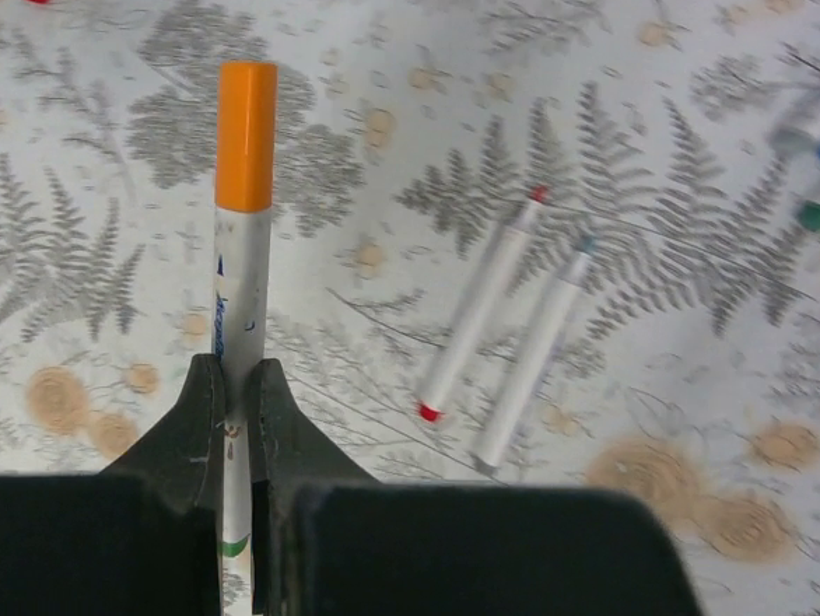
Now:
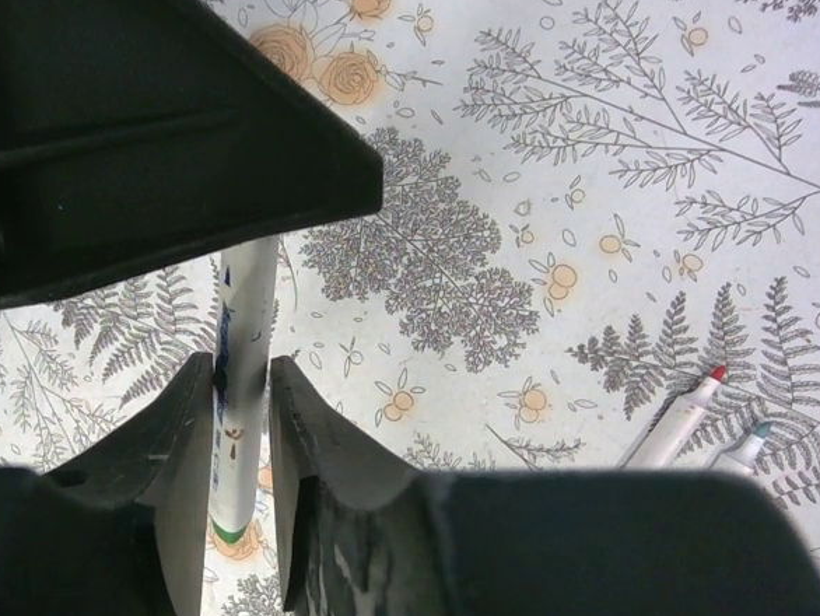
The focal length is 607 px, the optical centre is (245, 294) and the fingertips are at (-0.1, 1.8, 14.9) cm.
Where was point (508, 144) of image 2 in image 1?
out of view
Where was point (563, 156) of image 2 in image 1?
out of view
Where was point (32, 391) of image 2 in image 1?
out of view
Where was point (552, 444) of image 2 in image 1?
[393, 297]
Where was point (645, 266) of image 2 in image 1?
[458, 95]
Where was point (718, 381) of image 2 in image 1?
[541, 203]
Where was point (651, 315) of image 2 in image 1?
[470, 146]
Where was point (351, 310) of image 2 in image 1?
[184, 195]
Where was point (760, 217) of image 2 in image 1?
[565, 22]
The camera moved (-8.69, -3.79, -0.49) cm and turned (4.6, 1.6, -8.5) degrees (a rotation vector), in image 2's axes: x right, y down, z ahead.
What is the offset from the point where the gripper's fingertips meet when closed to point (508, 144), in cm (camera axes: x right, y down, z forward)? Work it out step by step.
Match in image 1: out of view, so can't triangulate
Depth by eye ≈ 28.6 cm
Right of the camera = (x - centre x) × depth / focal length = (508 - 245) × 28.6 / 607 = 12.4 cm
Down from the camera = (y - centre y) × depth / focal length = (144 - 294) × 28.6 / 607 = -7.1 cm
From the fingertips = (right, down, depth) - fingertips = (12.4, -7.1, 28.6) - (-0.1, 1.8, 14.9) = (12.5, -8.9, 13.7) cm
Between the fingers? no
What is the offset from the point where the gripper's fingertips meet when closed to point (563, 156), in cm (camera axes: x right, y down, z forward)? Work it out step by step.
Match in image 1: out of view, so can't triangulate
Depth by eye ≈ 28.0 cm
Right of the camera = (x - centre x) × depth / focal length = (563 - 245) × 28.0 / 607 = 14.7 cm
Down from the camera = (y - centre y) × depth / focal length = (156 - 294) × 28.0 / 607 = -6.4 cm
From the fingertips = (right, down, depth) - fingertips = (14.7, -6.4, 28.0) - (-0.1, 1.8, 14.9) = (14.8, -8.2, 13.1) cm
Between the fingers? no
